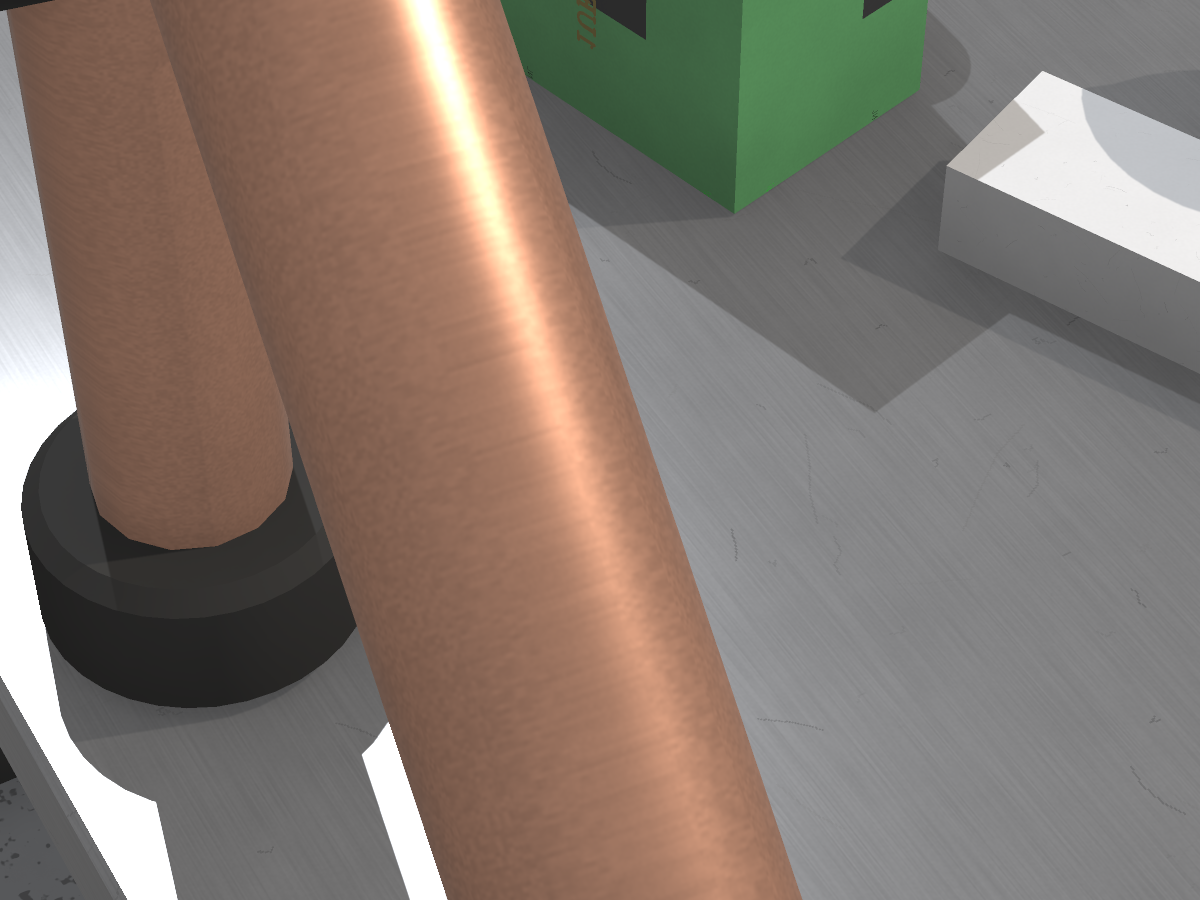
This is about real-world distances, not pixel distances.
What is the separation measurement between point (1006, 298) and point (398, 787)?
7.52 inches

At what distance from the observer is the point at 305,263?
1.150 ft

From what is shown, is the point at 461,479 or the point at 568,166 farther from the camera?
the point at 568,166

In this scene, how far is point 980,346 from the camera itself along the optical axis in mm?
687

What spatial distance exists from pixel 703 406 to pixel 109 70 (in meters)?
0.200

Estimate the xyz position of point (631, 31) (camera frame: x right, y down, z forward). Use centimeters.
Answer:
(0.7, -9.6, 70.9)

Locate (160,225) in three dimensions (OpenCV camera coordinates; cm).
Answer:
(-7.7, -3.9, 53.8)

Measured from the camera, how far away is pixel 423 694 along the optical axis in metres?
0.350

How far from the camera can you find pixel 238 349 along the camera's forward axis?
567 mm

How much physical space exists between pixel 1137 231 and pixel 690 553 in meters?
0.125

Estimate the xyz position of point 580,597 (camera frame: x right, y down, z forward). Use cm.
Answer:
(-0.2, 1.7, 34.6)

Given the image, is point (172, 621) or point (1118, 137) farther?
point (1118, 137)

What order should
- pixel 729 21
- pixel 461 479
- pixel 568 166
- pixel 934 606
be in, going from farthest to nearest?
pixel 568 166, pixel 729 21, pixel 934 606, pixel 461 479

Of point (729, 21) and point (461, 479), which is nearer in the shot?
point (461, 479)

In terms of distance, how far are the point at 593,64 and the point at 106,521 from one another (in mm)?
188

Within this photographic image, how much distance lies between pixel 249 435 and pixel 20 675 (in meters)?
0.079

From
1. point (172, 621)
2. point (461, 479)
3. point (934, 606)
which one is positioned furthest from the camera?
point (934, 606)

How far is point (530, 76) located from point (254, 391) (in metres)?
0.195

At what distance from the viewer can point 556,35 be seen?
732 millimetres

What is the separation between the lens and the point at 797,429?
66.9cm

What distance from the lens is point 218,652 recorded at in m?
0.599

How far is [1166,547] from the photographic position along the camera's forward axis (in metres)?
0.645

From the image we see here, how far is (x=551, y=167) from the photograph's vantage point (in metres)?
0.363
